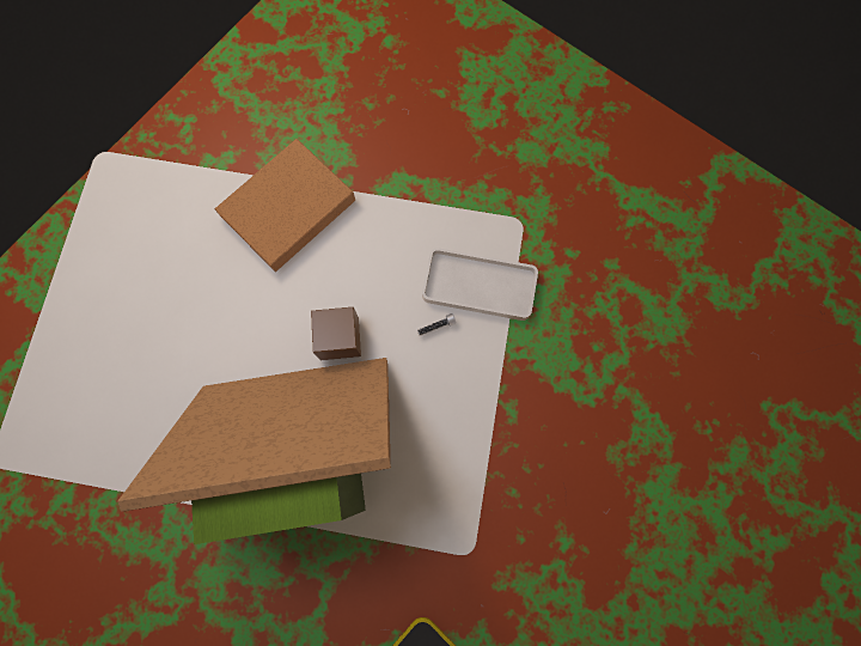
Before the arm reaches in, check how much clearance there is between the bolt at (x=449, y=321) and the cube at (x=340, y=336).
48 millimeters

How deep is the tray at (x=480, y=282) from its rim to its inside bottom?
8 millimeters

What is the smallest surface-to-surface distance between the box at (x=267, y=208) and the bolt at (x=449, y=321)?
123 millimeters

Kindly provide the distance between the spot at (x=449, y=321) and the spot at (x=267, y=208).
182 millimeters

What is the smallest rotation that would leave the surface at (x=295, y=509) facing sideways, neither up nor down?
90°

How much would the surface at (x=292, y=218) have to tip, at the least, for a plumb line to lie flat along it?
90°

